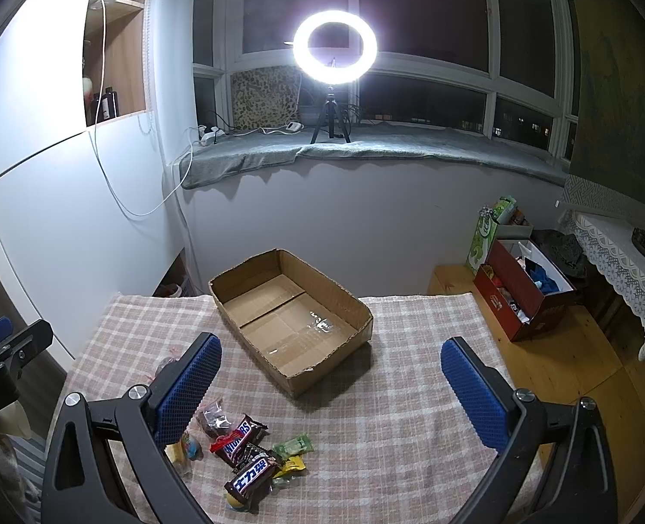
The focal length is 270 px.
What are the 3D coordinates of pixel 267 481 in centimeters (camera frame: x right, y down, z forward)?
(-6.8, 26.2, 23.3)

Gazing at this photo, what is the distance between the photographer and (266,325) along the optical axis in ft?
1.48

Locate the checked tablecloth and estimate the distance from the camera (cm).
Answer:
(392, 411), 31.6 cm

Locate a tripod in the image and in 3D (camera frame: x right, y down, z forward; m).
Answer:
[331, 112], at (0.028, -0.493, 0.780)

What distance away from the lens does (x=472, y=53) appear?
3.477 ft

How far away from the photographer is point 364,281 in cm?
102.3

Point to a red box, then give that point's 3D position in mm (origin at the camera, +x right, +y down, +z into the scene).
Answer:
[522, 290], at (606, 89, 639)

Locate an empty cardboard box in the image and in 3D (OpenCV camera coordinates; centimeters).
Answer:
[291,321], at (-5.5, 10.4, 45.8)

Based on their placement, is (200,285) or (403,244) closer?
(403,244)

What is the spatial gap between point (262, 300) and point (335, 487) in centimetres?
35.5

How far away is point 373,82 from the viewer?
1.23 m

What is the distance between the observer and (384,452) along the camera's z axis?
0.27 metres

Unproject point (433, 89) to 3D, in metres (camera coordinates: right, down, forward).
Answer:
(0.641, -1.011, 1.224)

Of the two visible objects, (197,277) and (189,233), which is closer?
(189,233)

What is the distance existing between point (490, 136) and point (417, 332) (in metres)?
1.58

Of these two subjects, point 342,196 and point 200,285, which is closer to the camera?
point 342,196

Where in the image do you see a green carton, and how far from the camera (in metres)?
(485, 239), 0.834 metres

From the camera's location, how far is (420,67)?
3.731 feet

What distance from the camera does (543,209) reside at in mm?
825

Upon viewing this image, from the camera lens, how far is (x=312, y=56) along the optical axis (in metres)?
0.65

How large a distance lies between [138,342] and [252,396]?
262 mm

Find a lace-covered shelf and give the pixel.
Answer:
(621,265)

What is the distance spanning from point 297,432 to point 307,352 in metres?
0.13
